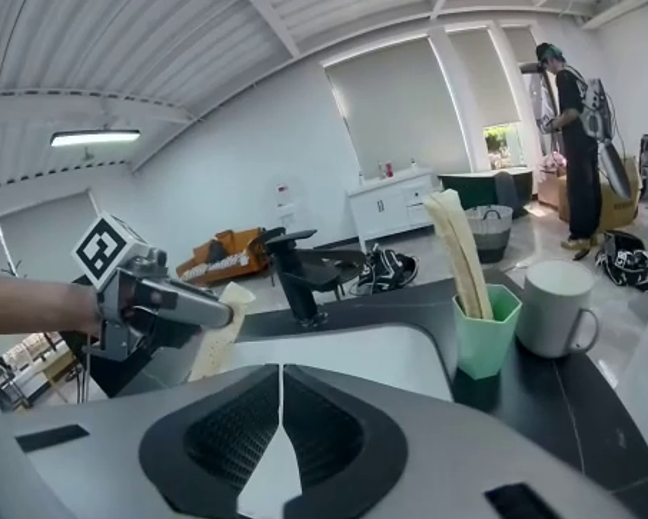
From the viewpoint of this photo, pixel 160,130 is 2.66 m away.
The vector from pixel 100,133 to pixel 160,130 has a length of 1.53 m.
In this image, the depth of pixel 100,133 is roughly 1.38 m.
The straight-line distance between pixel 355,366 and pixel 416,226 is 2.51 m.
